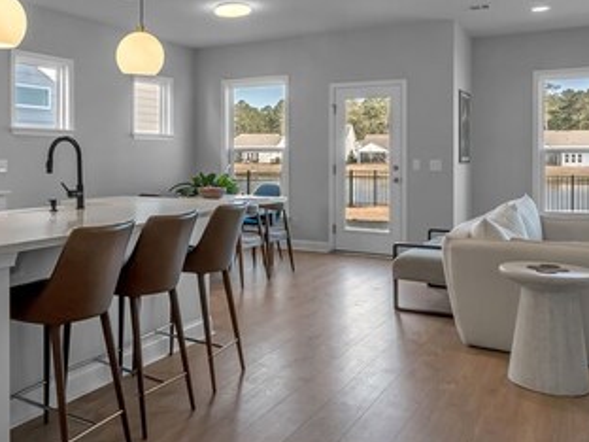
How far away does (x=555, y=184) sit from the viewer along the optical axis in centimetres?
800

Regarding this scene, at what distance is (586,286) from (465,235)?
83cm

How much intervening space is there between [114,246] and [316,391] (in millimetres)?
1496

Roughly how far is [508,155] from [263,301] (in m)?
4.39

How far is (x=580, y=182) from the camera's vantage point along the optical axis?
7.89m

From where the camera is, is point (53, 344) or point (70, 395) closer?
point (53, 344)

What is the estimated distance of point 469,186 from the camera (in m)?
8.29

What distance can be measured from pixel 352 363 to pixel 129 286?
161cm

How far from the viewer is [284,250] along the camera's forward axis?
8136 mm

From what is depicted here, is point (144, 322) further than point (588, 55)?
No

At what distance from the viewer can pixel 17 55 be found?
5.58 metres

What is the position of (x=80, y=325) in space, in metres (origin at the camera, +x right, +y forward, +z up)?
(-1.09, 3.04, -0.53)

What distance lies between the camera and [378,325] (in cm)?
462

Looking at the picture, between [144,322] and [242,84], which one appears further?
[242,84]

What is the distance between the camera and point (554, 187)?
26.3ft

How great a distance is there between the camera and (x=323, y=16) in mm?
6842

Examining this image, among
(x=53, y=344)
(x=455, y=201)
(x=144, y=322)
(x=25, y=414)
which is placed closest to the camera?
(x=53, y=344)

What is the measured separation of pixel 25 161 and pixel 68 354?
3.47 meters

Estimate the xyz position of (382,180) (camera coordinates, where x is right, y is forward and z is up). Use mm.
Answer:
(1030, 7806, 515)

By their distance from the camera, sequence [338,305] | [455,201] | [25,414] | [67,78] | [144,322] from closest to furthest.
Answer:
1. [25,414]
2. [144,322]
3. [338,305]
4. [67,78]
5. [455,201]

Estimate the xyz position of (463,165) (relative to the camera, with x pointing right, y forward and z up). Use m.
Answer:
(2.00, 7.92, 0.70)

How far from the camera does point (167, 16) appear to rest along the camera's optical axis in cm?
642

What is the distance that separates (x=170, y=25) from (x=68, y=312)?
5.45 m
